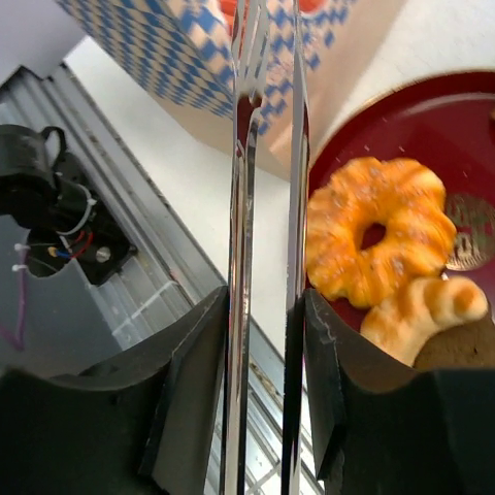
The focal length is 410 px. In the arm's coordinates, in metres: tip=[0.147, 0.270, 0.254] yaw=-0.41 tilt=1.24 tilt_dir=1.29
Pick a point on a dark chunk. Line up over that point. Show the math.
Dark chunk: at (468, 345)
Where the gripper would land: (362, 352)
Gap right in the image ≈ 0.084 m
Gap up in the image ≈ 0.000 m
Image right, in the arm's axes = (cos(yaw), sin(yaw)) = (cos(-0.41), sin(-0.41)) = (0.917, -0.399)
Image up, in the arm's axes = (-sin(yaw), cos(yaw)) = (0.399, 0.917)
Move = gap right × image right + gap up × image up = 0.084 × (0.917, -0.399) + 0.000 × (0.399, 0.917) = (0.077, -0.034) m
Target = tip + move = (0.147, 0.270) + (0.077, -0.034) = (0.224, 0.236) m
Distance to move = √(0.077² + (-0.034)²) = 0.084 m
Lined up to begin with (within 0.02 m)? 0.084 ≥ 0.02, so no
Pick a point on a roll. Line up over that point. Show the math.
Roll: at (422, 309)
Where the gripper would land: (362, 352)
Gap right in the image ≈ 0.055 m
Gap up in the image ≈ 0.024 m
Image right, in the arm's axes = (cos(yaw), sin(yaw)) = (cos(-0.41), sin(-0.41)) = (0.917, -0.399)
Image up, in the arm's axes = (-sin(yaw), cos(yaw)) = (0.399, 0.917)
Move = gap right × image right + gap up × image up = 0.055 × (0.917, -0.399) + 0.024 × (0.399, 0.917) = (0.060, 0.000) m
Target = tip + move = (0.147, 0.270) + (0.060, 0.000) = (0.207, 0.270) m
Distance to move = √(0.060² + 0.000²) = 0.060 m
Lined up to begin with (within 0.02 m)? 0.060 ≥ 0.02, so no
